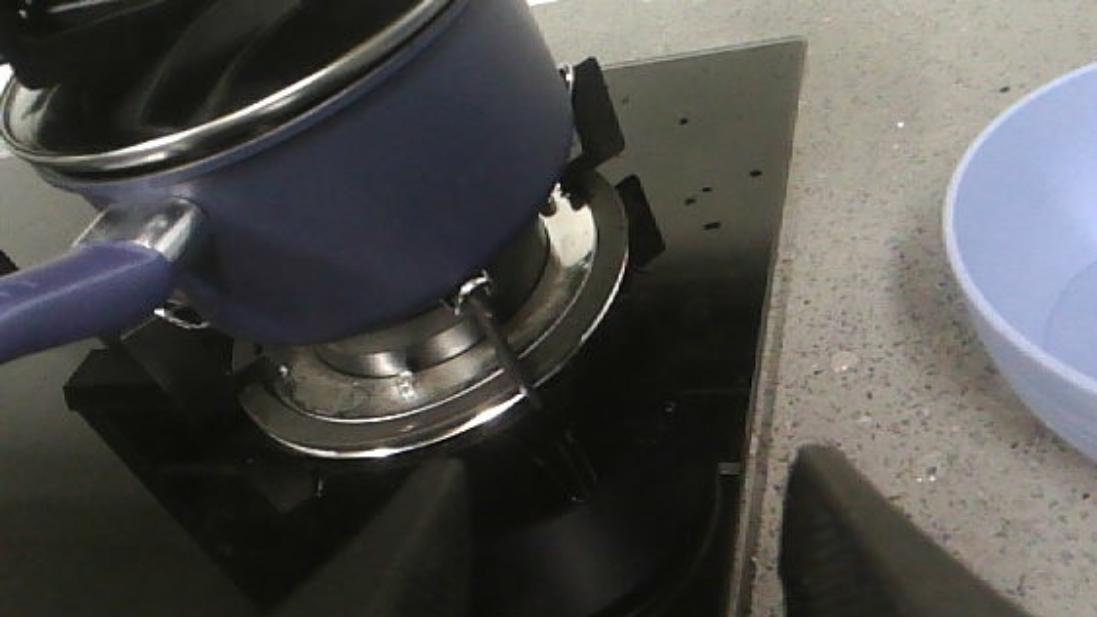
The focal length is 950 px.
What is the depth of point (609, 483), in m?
0.320
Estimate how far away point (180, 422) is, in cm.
41.1
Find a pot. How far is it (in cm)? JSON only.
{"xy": [344, 129], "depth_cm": 26.6}
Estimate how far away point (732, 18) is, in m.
0.543
